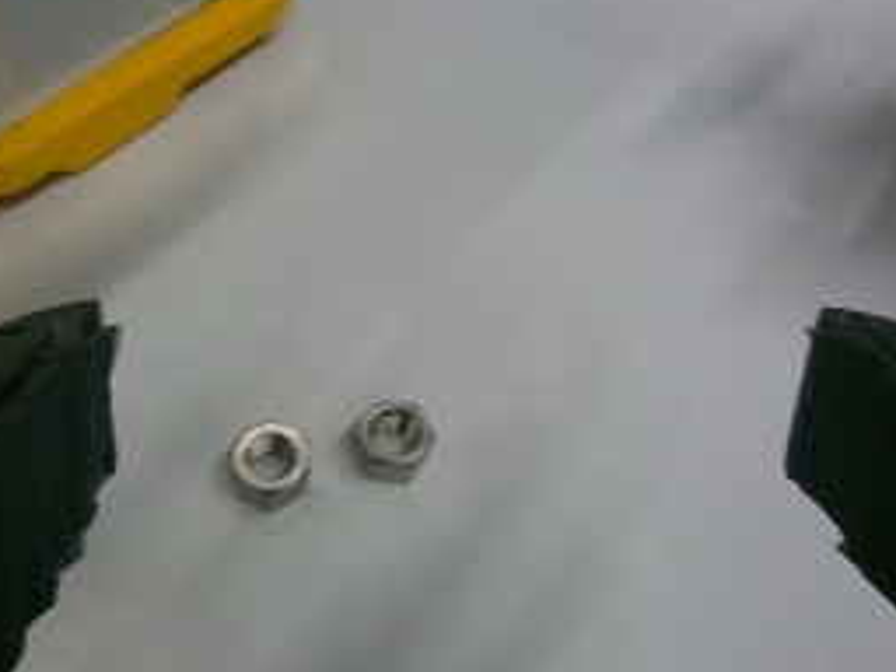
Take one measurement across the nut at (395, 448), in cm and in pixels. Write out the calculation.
Actual size: about 2.2 cm
Edges: (395, 404), (395, 481)
Apparent size = 481 - 404 = 77 px
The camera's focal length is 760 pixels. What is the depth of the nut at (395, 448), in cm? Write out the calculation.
Distance = focal length * actual size / apparent size = 760 * 2.2 / 77 = 21.7 cm
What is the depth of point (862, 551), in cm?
8.0
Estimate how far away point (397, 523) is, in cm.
21.1
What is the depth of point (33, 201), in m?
0.27
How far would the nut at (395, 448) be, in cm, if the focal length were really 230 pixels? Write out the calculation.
Distance = focal length * actual size / apparent size = 230 * 2.2 / 77 = 6.6 cm
